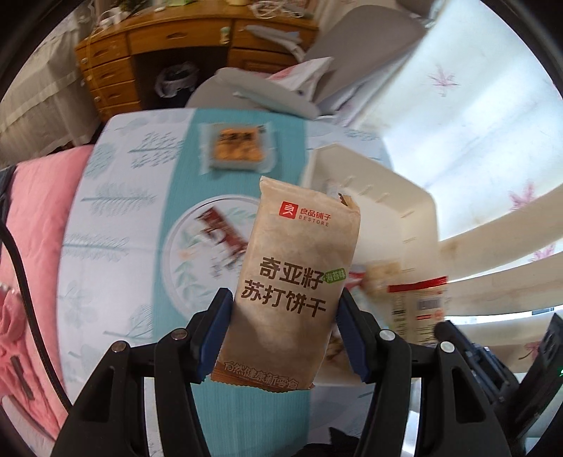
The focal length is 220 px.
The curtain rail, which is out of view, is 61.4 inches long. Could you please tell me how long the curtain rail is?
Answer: 61.4 inches
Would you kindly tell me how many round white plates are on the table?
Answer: There is one round white plate on the table.
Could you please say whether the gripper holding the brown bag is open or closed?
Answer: Partly open, around the bag.
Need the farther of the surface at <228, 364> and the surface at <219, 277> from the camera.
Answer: surface at <219, 277>
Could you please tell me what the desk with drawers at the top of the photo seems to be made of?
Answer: It seems to be made of wood.
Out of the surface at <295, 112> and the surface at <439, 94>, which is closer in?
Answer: surface at <439, 94>
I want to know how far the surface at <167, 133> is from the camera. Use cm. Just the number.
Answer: 33.8
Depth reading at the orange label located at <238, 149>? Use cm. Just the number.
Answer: 31.2
